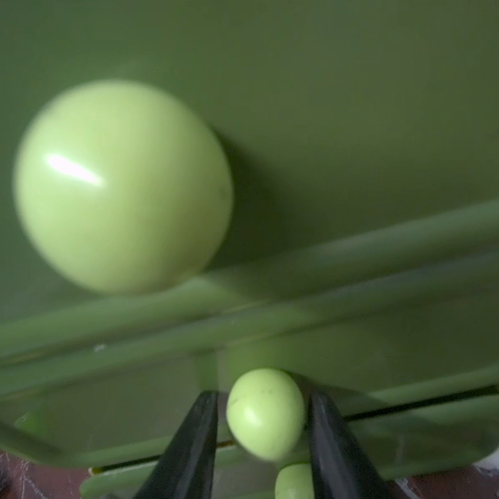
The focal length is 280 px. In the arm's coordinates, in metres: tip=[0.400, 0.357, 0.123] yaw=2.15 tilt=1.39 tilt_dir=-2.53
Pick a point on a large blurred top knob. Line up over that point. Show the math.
Large blurred top knob: pixel (123, 185)
Spot straight below the gripper: (262, 405)
Error right in the picture ≈ -0.002 m
Error up in the picture ≈ -0.012 m (measured in the arm's xy plane; from this camera angle, the point appears above the landing spot)
Picture right, in the arm's axes = (cos(yaw), sin(yaw)) = (cos(2.15), sin(2.15)) = (-0.547, 0.837)
Picture up, in the arm's axes = (-sin(yaw), cos(yaw)) = (-0.837, -0.547)
Move = error right * picture right + error up * picture up = -0.002 * (-0.547, 0.837) + (-0.012) * (-0.837, -0.547) = (0.011, 0.005) m
New position = tip + move = (0.400, 0.357) + (0.011, 0.005) = (0.411, 0.362) m
Length of the move = sqrt(0.011^2 + 0.005^2) = 0.012 m
Lined up already (within 0.02 m)? 0.012 < 0.02, so yes
